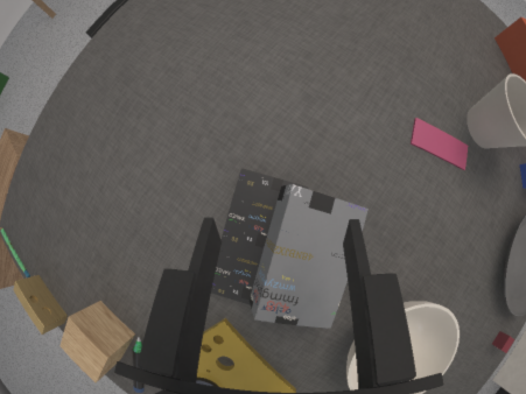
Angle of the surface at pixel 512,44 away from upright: 0°
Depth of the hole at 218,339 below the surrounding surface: 6 millimetres
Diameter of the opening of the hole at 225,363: 21 millimetres
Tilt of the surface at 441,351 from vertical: 18°
